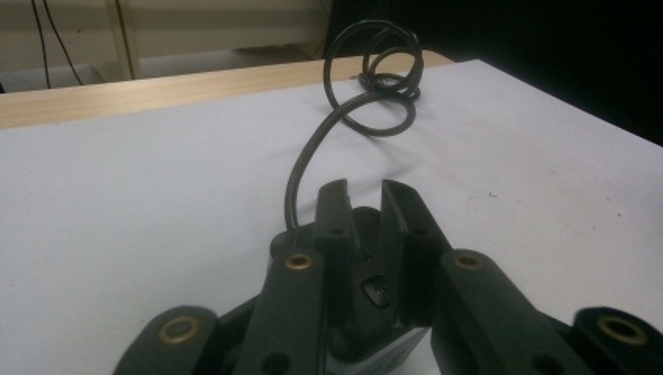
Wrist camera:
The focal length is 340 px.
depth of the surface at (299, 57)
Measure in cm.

It's roughly 166.3 cm from the lens.

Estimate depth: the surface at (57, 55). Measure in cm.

About 106.7 cm from the camera.

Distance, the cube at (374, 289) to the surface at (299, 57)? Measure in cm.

~170.1 cm

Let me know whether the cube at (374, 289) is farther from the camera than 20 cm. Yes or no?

no

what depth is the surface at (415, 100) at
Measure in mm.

Around 407 mm.

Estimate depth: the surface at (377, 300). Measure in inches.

Depth: 4.1 in.

